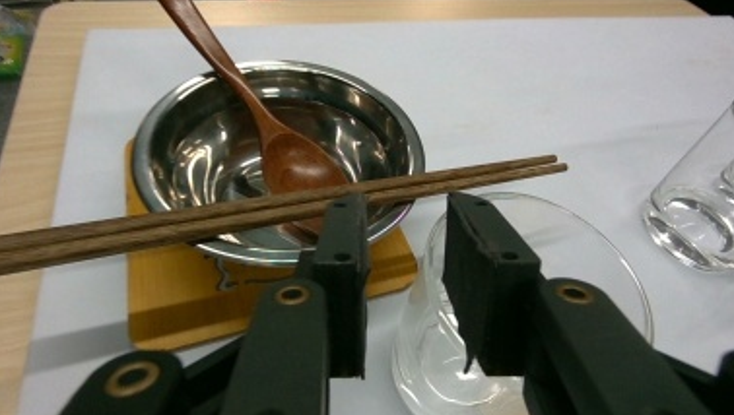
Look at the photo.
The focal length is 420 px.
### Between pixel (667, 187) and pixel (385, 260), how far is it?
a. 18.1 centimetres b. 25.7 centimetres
a

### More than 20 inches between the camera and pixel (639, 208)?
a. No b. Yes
a

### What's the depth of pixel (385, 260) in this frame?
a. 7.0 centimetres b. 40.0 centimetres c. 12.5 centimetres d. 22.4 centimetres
d

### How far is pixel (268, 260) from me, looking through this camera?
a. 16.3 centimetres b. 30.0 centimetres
a

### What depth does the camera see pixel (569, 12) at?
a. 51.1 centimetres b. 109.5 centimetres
a

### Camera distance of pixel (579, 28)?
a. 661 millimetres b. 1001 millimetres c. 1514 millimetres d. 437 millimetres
d

